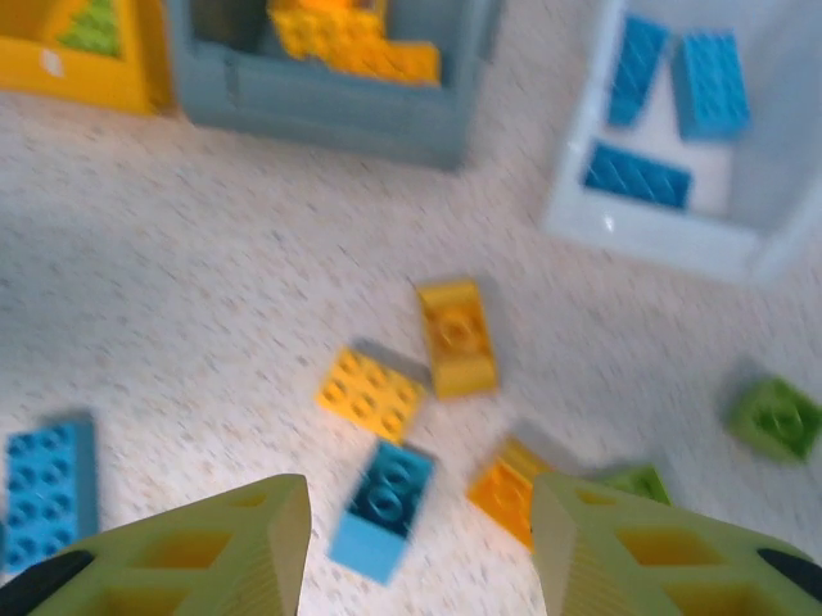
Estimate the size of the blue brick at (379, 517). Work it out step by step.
True size ≈ 5.9 cm
Opposite edges: (357, 571), (408, 451)
Apparent size = √((408 - 357)² + (571 - 451)²) = 130 px
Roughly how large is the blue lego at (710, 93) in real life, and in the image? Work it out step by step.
True size ≈ 6.5 cm
Opposite edges: (702, 33), (716, 138)
Apparent size = √((716 - 702)² + (138 - 33)²) = 106 px
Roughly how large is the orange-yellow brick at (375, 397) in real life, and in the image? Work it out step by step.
True size ≈ 4.8 cm
Opposite edges: (329, 374), (414, 417)
Apparent size = √((414 - 329)² + (417 - 374)²) = 95 px
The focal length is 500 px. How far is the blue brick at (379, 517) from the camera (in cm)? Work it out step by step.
Depth = focal length × true size / apparent size = 500 × 5.9 / 130 = 22.7 cm
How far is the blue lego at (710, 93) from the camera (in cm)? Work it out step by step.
Depth = focal length × true size / apparent size = 500 × 6.5 / 106 = 30.7 cm
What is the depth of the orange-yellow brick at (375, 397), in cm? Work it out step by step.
Depth = focal length × true size / apparent size = 500 × 4.8 / 95 = 25.3 cm
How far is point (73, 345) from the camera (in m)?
0.27
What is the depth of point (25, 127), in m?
0.31
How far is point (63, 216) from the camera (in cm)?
29.2
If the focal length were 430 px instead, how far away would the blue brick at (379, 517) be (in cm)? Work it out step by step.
Depth = focal length × true size / apparent size = 430 × 5.9 / 130 = 19.5 cm
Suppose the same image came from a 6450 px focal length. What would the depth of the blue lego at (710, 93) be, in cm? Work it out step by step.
Depth = focal length × true size / apparent size = 6450 × 6.5 / 106 = 395.5 cm
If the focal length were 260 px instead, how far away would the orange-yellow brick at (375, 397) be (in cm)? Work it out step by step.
Depth = focal length × true size / apparent size = 260 × 4.8 / 95 = 13.1 cm
